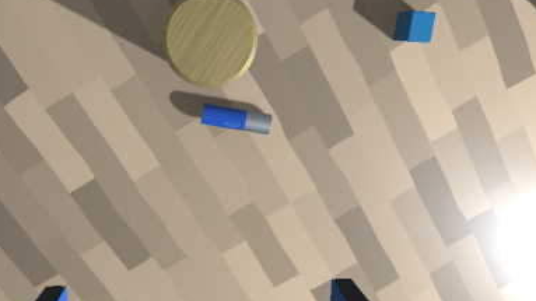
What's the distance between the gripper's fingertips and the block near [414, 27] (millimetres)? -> Something like 368 mm.
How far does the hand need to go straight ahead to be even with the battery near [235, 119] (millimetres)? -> About 294 mm.
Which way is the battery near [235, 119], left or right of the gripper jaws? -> That's right.
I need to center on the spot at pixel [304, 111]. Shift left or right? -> Going by the photo, right.
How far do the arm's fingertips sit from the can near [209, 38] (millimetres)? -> The fingertips are 226 mm from the can near [209, 38].
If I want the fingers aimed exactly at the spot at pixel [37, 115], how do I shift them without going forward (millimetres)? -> Approximately 163 mm left and 26 mm up.
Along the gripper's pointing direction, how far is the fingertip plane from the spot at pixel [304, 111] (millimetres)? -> Close to 316 mm.
